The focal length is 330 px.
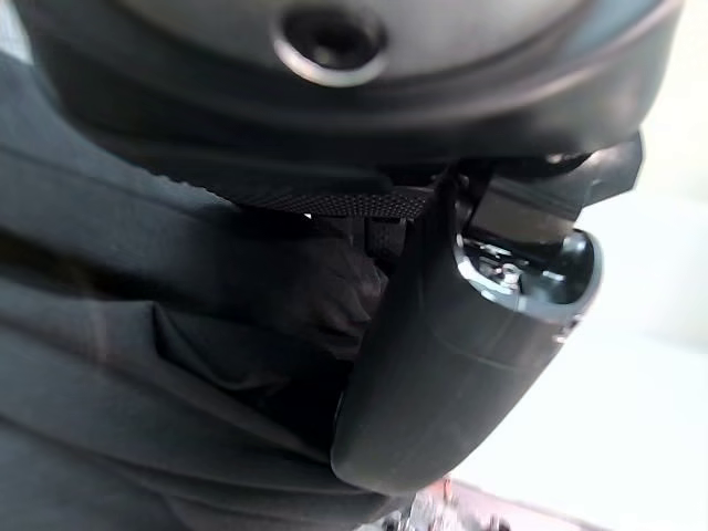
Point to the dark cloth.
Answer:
(134, 365)

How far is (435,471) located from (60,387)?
4.25 inches

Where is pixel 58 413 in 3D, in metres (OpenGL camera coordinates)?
(-0.089, -0.039, -0.095)

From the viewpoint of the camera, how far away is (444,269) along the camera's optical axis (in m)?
0.073

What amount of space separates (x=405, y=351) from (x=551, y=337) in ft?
0.111

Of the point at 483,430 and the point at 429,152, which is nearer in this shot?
the point at 429,152

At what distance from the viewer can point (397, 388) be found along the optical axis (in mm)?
90

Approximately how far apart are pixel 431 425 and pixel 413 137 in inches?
2.84

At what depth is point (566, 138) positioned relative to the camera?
60 millimetres

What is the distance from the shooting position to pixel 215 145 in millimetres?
64

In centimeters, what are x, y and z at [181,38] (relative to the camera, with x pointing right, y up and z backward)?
(-2.8, 3.5, -4.9)

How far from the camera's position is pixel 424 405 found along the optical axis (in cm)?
9.0

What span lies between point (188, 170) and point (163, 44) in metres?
0.026

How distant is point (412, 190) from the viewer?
0.278ft

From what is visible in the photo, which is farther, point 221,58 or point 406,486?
point 406,486

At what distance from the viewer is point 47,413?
95 millimetres

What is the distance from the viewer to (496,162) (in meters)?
0.070
